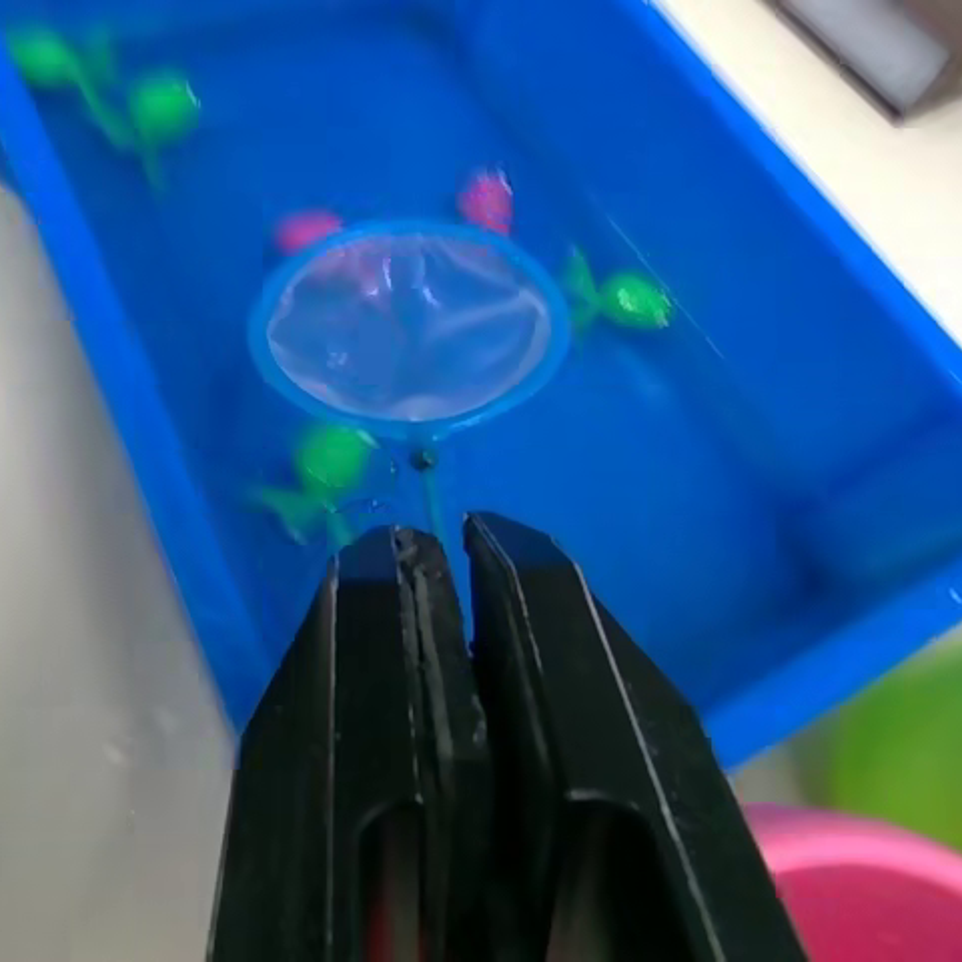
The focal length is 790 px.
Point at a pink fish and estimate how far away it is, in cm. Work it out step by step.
Position in the image: (486, 195)
Edges: (457, 203), (512, 203)
Size in the image = 512 - 457 = 55 px
Real size ≈ 1.9 cm
Depth = focal length * real size / size in the image = 790 * 1.9 / 55 = 27.3 cm
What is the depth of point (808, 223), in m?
0.209
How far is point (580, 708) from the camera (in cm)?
6.1
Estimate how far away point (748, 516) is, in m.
0.231
